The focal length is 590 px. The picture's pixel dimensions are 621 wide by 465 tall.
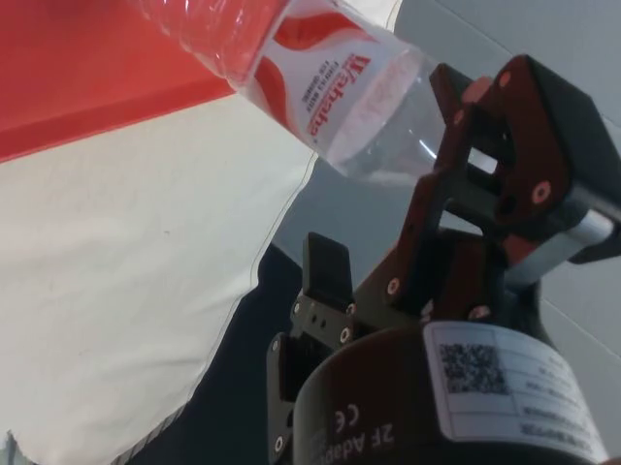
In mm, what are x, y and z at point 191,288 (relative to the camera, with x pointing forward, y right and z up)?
(740, -151, -57)

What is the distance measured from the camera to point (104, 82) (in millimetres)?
354

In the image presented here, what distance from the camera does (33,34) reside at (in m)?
0.292

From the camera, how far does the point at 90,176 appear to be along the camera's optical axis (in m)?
0.416

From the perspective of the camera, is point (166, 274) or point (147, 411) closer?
point (166, 274)

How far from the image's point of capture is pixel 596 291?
3.712 ft

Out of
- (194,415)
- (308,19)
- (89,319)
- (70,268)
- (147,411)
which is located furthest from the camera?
(194,415)

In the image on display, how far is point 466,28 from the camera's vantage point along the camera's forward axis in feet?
3.497

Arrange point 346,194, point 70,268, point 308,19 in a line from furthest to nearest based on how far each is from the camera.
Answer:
point 346,194
point 70,268
point 308,19

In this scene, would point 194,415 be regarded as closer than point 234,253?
No

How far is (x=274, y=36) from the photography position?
0.812 ft

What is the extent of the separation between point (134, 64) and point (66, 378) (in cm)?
38.4

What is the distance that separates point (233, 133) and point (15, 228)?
8.68 inches

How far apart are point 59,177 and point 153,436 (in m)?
0.897

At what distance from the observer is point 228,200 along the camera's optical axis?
0.642m

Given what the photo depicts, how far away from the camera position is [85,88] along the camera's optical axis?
13.59 inches

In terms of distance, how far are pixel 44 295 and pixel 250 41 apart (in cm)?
31.5

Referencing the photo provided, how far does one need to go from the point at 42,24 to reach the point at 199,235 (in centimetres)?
36.7

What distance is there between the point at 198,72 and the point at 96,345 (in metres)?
0.336

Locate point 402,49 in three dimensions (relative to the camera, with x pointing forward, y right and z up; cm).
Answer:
(23.4, 3.5, 7.6)

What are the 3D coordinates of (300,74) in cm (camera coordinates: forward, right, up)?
(24.5, -0.5, 7.0)

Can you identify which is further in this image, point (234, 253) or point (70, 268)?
point (234, 253)

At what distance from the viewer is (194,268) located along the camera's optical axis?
2.305ft
